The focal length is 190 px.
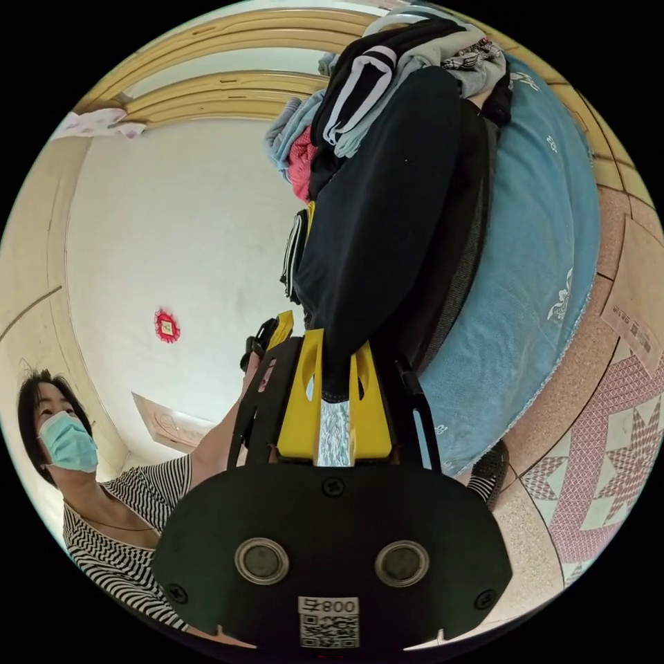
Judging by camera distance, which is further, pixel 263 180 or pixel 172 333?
pixel 172 333

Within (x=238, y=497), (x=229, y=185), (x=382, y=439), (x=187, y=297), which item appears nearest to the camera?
(x=238, y=497)

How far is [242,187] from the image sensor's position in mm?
830

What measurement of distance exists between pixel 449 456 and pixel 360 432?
367mm

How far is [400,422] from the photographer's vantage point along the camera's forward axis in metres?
0.07

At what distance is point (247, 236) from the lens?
0.97 metres

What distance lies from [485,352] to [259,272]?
116.6 cm

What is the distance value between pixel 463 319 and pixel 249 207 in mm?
1187

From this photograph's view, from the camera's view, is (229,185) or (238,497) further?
(229,185)

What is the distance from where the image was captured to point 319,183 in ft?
1.80

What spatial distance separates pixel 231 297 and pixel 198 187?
730mm

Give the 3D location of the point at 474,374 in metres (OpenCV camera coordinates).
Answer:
(0.170, 0.045, 0.199)

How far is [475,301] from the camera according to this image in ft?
0.56

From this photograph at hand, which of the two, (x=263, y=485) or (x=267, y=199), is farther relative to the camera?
(x=267, y=199)

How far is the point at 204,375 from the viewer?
4.492 ft

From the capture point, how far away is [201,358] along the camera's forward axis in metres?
1.29

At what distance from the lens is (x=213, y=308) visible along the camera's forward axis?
3.698 ft

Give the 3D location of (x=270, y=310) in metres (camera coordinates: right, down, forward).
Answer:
(-0.412, -0.175, 1.196)

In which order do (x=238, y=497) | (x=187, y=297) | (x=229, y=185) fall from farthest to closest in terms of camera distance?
(x=187, y=297)
(x=229, y=185)
(x=238, y=497)

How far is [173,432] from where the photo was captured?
1.91 m

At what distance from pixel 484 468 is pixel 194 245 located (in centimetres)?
176.7

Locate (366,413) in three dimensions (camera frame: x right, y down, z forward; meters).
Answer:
(0.012, 0.030, 0.072)

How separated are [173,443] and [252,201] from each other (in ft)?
10.49
